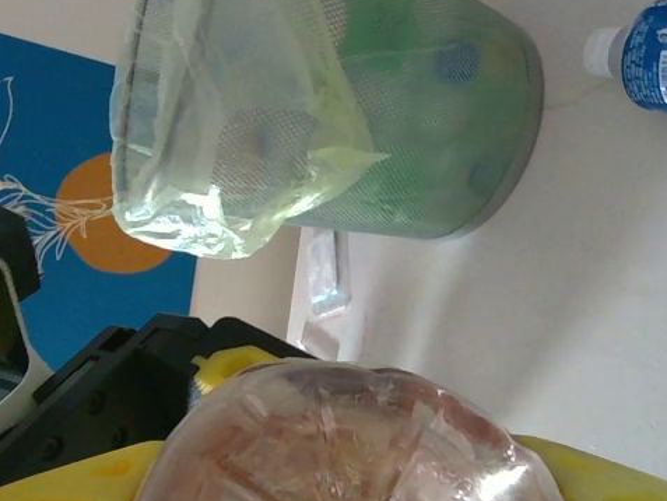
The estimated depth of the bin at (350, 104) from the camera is 34.2 cm.
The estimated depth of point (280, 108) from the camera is 30.8 cm.
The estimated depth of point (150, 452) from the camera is 8.0 cm.
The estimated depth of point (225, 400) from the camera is 7.3 cm.
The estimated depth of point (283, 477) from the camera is 6.6 cm.
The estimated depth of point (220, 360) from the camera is 16.2 cm.
